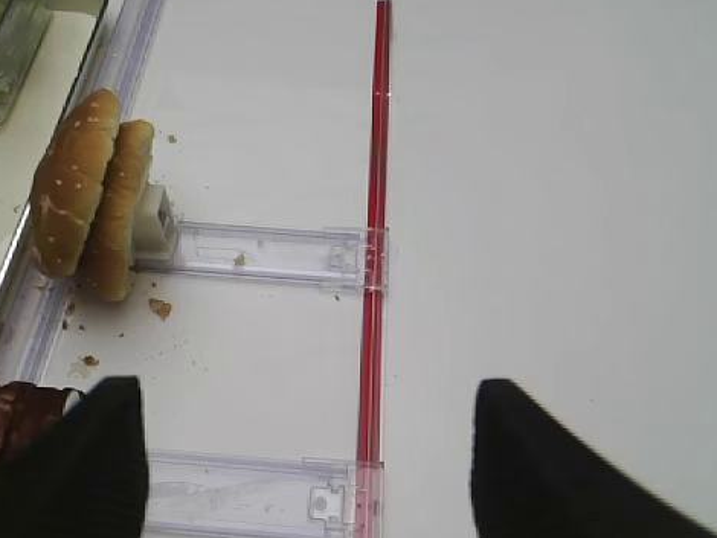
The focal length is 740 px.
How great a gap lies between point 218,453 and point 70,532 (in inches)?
10.23

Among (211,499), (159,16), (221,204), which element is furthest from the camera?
(159,16)

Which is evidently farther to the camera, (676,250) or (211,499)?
(676,250)

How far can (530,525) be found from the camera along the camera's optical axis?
0.316ft

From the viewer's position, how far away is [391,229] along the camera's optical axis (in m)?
0.418

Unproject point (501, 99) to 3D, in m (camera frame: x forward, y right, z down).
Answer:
(0.481, 0.091, -0.109)

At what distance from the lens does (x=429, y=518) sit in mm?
333

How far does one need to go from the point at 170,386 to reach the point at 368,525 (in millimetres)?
112

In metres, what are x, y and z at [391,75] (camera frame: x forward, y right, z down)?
(0.487, 0.022, -0.128)

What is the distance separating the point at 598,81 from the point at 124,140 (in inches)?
12.41

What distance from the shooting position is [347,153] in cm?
44.7

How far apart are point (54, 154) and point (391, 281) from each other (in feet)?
0.591

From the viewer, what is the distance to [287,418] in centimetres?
35.2

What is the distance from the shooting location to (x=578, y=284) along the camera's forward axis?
406 millimetres

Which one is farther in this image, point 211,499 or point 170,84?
point 170,84

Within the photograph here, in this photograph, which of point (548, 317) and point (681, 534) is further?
point (548, 317)

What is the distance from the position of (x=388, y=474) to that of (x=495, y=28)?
12.85 inches

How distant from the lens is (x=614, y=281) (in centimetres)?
40.9

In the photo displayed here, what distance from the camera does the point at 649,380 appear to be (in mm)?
378

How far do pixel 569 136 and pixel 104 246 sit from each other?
28.9cm

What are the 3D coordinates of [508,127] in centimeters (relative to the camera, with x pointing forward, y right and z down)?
(46.7, 9.3, -8.9)

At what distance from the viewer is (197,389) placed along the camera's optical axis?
35.7cm

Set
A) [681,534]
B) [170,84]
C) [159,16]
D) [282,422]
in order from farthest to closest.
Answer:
1. [159,16]
2. [170,84]
3. [282,422]
4. [681,534]
